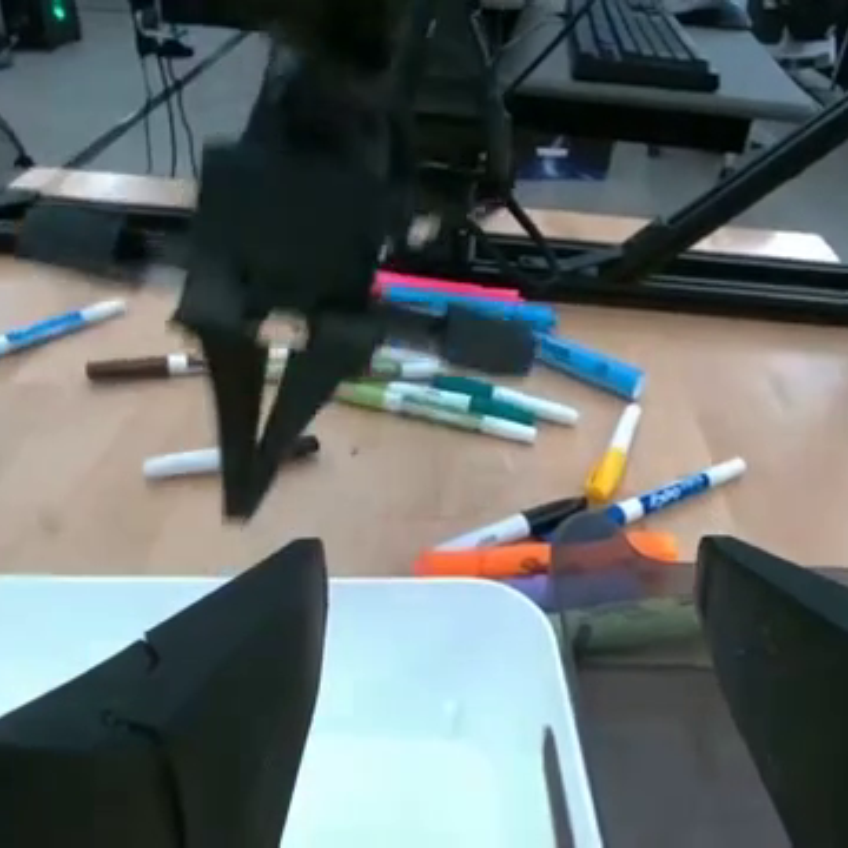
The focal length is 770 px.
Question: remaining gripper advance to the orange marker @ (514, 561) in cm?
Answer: 20.6 cm

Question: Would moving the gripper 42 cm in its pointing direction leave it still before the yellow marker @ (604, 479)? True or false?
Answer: false

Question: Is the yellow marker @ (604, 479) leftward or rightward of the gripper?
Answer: right

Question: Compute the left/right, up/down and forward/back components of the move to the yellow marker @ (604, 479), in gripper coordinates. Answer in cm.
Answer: 7.6 cm right, 10.3 cm down and 26.8 cm forward

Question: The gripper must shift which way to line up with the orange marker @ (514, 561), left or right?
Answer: right

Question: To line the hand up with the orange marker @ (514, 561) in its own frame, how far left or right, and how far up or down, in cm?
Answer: 2.5 cm right and 11.7 cm down

